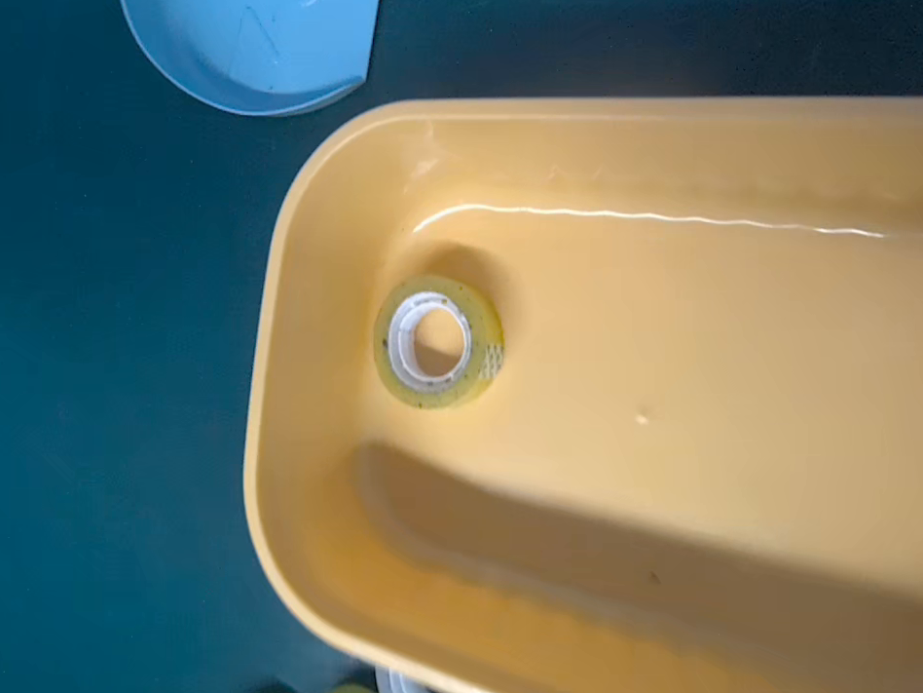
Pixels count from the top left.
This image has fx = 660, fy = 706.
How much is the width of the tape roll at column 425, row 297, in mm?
I'd say 46 mm.
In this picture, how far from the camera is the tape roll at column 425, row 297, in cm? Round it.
The camera is 24 cm from the tape roll at column 425, row 297.
